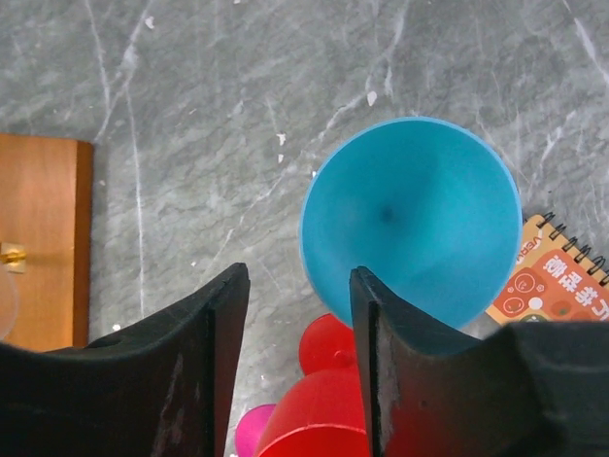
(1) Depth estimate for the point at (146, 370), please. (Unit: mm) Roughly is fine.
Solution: 67
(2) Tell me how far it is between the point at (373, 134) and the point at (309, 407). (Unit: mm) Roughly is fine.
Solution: 121
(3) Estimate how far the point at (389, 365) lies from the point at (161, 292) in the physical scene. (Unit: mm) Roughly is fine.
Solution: 297
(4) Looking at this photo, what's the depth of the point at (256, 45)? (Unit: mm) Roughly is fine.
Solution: 306
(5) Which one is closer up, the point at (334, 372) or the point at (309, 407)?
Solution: point at (309, 407)
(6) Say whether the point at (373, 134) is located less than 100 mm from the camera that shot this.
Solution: no
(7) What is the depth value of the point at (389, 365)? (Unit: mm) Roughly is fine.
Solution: 82
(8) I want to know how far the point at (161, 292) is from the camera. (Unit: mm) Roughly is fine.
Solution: 340
